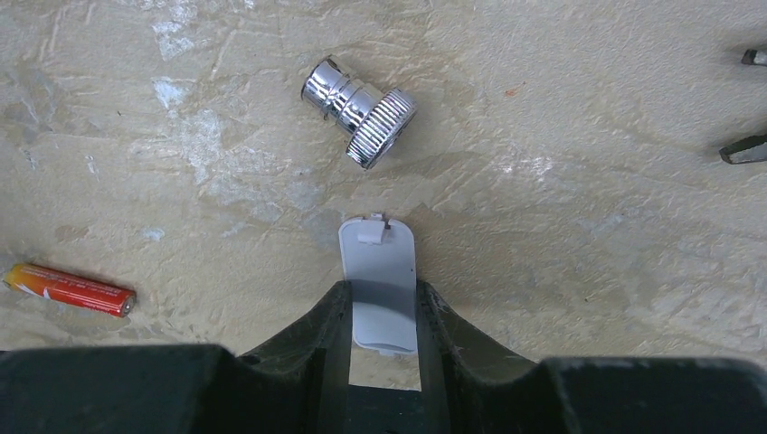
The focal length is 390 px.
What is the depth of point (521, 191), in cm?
13.1
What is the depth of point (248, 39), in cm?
11.3
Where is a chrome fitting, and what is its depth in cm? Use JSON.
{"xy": [371, 115], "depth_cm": 10.0}
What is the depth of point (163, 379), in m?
0.03
